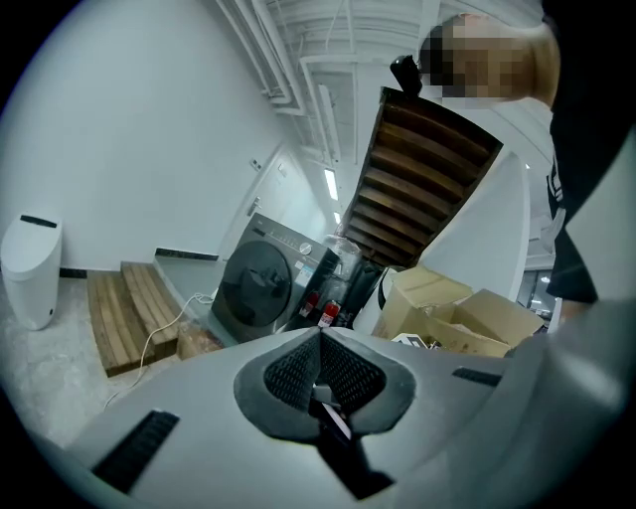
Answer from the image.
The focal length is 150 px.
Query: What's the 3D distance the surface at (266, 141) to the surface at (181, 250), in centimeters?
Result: 178.7 centimeters
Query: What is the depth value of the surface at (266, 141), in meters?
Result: 1.744 meters
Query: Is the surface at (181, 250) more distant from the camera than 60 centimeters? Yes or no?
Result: Yes
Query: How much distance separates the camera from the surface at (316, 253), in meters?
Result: 0.794 meters
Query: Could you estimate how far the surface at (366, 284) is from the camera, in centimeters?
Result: 219.1 centimeters
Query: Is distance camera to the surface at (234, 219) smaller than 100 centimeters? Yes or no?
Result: No
